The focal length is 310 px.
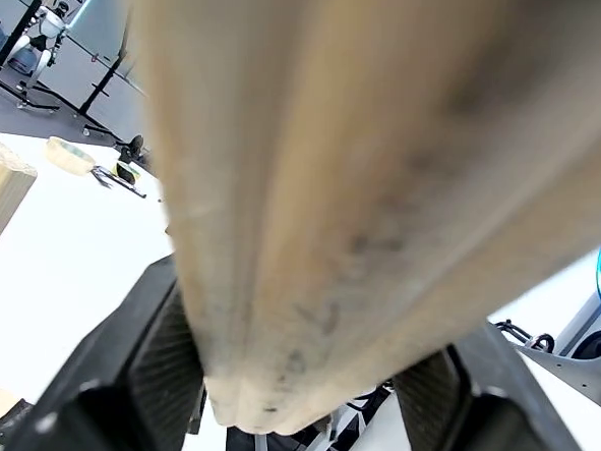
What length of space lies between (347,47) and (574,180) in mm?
28

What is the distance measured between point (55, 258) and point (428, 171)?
2.045ft

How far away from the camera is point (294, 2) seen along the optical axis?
2.7 centimetres

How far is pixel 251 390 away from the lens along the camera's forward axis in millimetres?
75

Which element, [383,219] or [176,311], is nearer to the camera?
[383,219]

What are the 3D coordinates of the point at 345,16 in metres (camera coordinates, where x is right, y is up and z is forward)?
(0.004, 0.018, 0.027)

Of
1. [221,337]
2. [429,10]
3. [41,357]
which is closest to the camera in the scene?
[429,10]

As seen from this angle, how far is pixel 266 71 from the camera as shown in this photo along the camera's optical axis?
0.03m

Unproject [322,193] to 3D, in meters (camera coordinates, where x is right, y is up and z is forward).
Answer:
(0.003, 0.004, 0.035)

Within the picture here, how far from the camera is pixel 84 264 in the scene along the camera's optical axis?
0.54m

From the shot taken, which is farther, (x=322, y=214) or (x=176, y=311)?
(x=176, y=311)

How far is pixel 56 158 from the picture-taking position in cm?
82.2

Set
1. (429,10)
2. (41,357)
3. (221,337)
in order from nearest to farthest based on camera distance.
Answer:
(429,10) < (221,337) < (41,357)

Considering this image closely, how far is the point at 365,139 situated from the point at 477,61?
1.2 cm

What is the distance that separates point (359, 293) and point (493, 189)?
2.2 centimetres

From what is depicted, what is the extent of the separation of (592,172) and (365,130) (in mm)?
25

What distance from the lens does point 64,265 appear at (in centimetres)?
50.2

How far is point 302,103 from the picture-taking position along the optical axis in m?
0.03

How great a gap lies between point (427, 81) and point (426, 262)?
0.02 meters

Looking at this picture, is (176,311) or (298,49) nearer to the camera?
(298,49)

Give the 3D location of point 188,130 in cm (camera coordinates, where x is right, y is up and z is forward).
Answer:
(-1.2, 1.0, 3.3)

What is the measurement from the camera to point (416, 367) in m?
0.06

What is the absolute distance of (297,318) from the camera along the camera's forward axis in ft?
0.16
